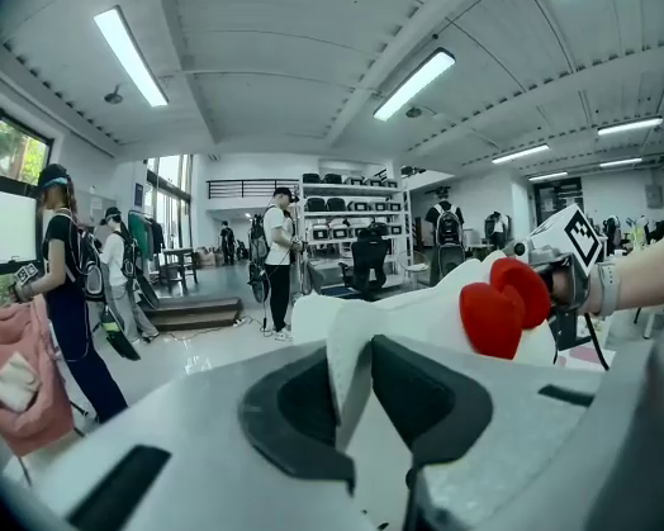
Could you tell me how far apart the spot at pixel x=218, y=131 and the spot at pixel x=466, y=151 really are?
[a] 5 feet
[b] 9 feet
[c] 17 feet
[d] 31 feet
c

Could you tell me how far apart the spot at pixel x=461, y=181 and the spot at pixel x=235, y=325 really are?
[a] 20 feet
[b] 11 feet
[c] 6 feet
a

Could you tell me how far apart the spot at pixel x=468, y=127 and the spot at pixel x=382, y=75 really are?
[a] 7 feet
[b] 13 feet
a

